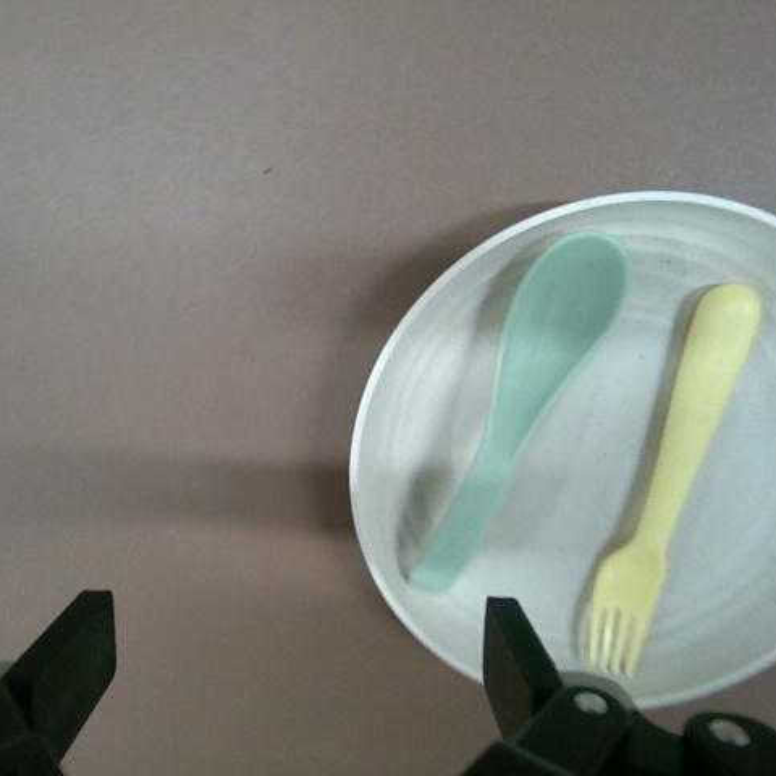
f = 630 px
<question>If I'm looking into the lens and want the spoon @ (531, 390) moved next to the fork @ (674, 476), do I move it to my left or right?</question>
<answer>Left</answer>
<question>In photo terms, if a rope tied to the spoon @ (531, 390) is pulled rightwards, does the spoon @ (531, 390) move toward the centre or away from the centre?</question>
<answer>Away from the centre</answer>
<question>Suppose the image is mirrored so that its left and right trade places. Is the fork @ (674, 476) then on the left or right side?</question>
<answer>Left</answer>
